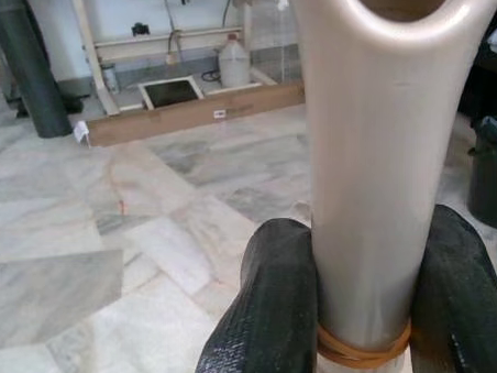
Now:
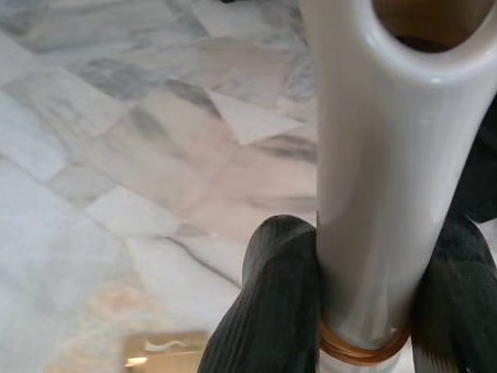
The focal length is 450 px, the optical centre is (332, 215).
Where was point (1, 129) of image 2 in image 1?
[164, 249]
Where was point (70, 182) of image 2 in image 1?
[211, 296]
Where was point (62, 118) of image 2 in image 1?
[210, 239]
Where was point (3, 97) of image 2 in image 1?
[168, 223]
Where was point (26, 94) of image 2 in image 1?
[185, 219]
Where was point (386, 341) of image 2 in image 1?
on the gripper
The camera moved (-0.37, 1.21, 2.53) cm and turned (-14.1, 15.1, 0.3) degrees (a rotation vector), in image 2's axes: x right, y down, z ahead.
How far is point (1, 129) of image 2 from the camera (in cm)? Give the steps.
In image 1: (164, 249)
Lens distortion: small
Corrected for the turn = (164, 249) rotated by (14.1, -15.1, -0.3) degrees = (6, 135)
Parallax in y = 135 - 129 = 6 px, too small to triangulate
Estimated depth ≈ 105.5 cm
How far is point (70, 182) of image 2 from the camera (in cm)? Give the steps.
In image 1: (211, 296)
Lens distortion: small
Corrected for the turn = (211, 296) rotated by (14.1, -15.1, -0.3) degrees = (73, 188)
Parallax in y = 188 - 182 = 6 px, too small to triangulate
Estimated depth ≈ 99.7 cm
